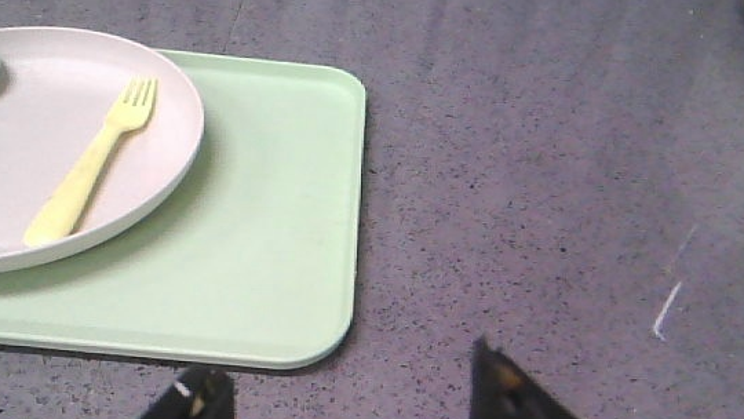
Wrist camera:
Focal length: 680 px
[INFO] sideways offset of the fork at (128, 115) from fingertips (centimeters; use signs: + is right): -14.4
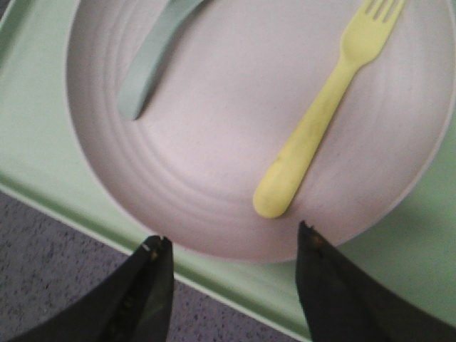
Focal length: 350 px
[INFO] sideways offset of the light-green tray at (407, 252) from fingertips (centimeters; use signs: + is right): +10.9
